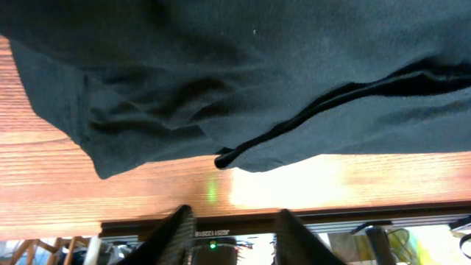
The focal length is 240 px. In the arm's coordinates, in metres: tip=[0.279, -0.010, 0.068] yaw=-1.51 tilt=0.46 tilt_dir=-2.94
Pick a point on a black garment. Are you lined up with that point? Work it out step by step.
Black garment: at (268, 83)
Spot straight below the gripper: (228, 113)
Offset right in the picture ≈ 0.022 m
Offset up in the picture ≈ 0.013 m
Picture right, in the arm's axes = (cos(yaw), sin(yaw)) = (cos(-1.51), sin(-1.51)) = (0.061, -0.998)
Picture up, in the arm's axes = (-sin(yaw), cos(yaw)) = (0.998, 0.061)
Move = offset right × picture right + offset up × picture up = 0.022 × (0.061, -0.998) + 0.013 × (0.998, 0.061) = (0.014, -0.021) m
Goal = tip + move = (0.279, -0.010) + (0.014, -0.021) = (0.293, -0.031) m
Distance to move = √(0.014² + (-0.021)²) = 0.025 m
Lined up (within 0.02 m)? 0.025 ≥ 0.02, so no
